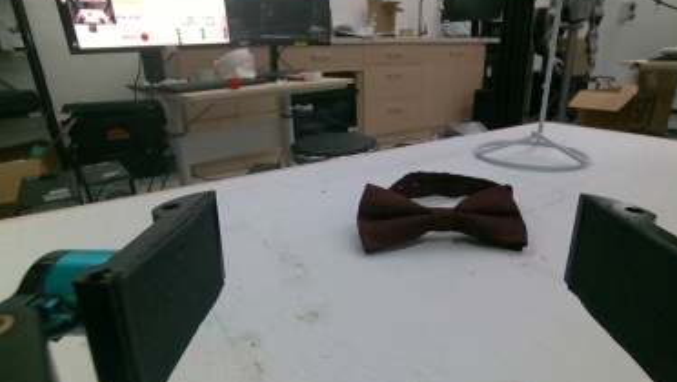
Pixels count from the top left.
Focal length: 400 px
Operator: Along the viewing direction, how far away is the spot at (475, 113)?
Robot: 338 cm
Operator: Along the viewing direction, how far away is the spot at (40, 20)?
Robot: 239 cm
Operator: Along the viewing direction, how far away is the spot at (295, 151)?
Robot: 138 cm
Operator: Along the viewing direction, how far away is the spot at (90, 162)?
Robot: 245 cm
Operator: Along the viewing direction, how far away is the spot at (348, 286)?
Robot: 24 cm
